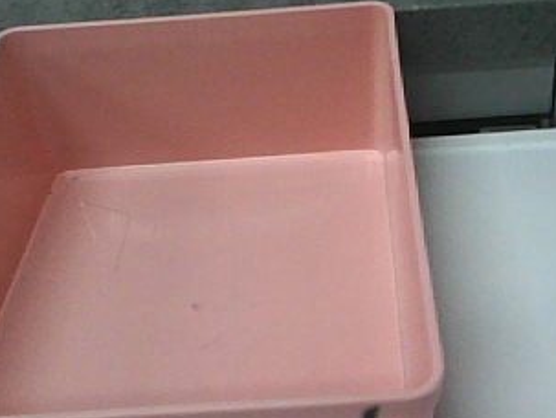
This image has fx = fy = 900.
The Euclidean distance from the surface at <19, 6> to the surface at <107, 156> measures 111 mm.
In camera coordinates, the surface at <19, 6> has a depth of 610 mm.
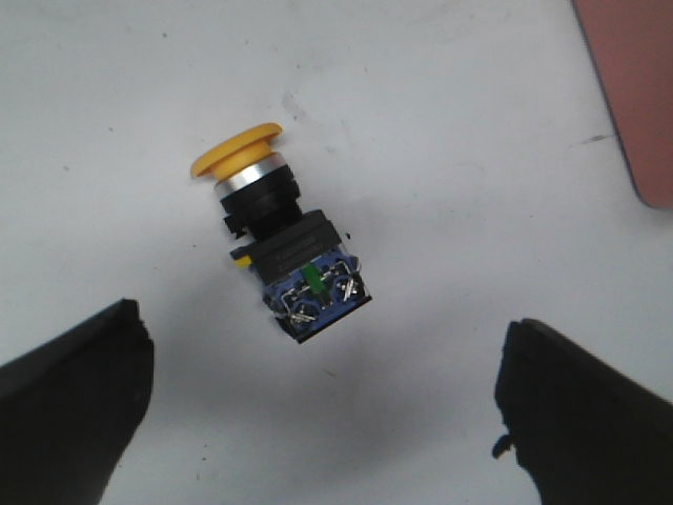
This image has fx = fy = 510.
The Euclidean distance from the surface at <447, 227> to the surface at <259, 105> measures 95 mm.
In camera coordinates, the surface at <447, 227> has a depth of 224 mm.
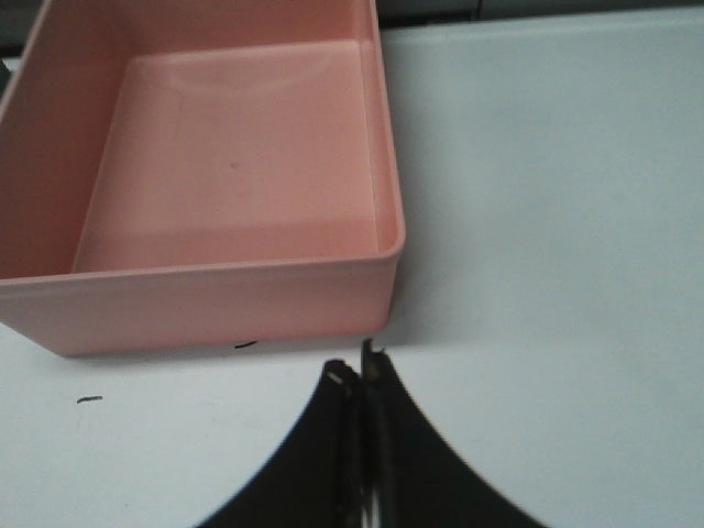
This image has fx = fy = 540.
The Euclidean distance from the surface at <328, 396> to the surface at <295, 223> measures 308 mm.
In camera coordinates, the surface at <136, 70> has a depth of 500 mm.
